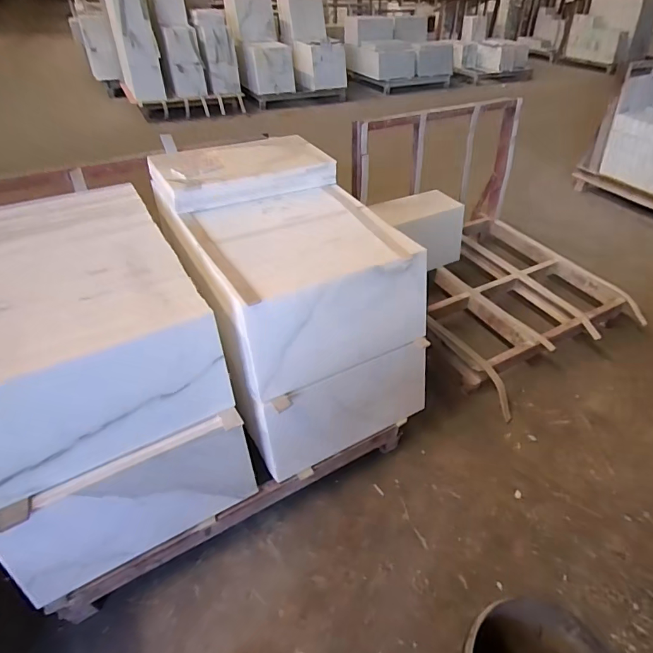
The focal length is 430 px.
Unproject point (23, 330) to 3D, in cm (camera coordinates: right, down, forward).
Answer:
(-66.7, 0.9, 94.9)

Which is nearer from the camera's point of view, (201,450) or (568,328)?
(201,450)

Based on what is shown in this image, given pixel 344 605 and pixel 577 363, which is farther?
pixel 577 363

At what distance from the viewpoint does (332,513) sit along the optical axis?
4.974 ft

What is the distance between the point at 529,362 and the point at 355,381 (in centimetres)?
116.3

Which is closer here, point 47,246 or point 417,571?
point 47,246

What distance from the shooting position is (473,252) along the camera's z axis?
8.382 ft

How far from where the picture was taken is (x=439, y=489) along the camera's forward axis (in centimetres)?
162.0

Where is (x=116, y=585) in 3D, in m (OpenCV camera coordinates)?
(-0.615, 0.758, 1.263)

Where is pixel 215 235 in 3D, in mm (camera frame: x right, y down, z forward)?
(-349, -288, 1359)

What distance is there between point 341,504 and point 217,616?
1.670ft

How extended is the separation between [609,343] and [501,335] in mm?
709

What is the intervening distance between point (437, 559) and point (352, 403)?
608 mm

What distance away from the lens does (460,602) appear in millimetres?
1350

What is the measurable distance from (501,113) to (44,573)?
2917mm

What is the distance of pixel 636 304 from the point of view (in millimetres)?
2360

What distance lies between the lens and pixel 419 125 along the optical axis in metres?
2.183

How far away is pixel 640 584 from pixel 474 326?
51.70 inches

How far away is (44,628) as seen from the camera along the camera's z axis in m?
1.352

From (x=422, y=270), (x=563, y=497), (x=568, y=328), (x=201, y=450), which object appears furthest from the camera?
(x=568, y=328)

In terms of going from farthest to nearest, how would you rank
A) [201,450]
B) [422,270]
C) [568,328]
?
[568,328] → [422,270] → [201,450]

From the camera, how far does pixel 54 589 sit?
3.731 feet

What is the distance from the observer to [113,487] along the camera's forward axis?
3.748ft
